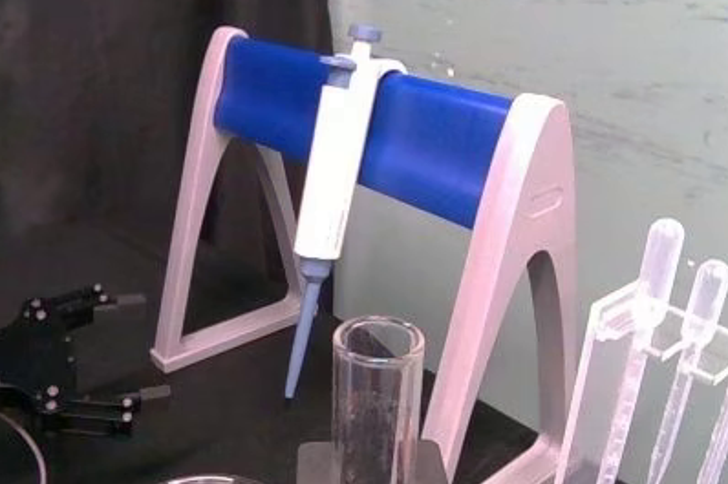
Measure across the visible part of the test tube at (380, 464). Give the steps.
True size ≈ 1.6 cm
Edge pixels: (335, 464), (414, 464)
Size in pixels = 414 - 335 = 79 px
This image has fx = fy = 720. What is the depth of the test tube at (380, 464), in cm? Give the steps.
Distance from the camera = focal length · true size / size in pixels = 720 · 1.6 / 79 = 14.6 cm
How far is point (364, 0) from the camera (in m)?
0.93
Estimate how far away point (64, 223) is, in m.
0.86
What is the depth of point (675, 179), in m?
0.70
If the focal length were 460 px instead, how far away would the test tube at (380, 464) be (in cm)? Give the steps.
Distance from the camera = focal length · true size / size in pixels = 460 · 1.6 / 79 = 9.3 cm
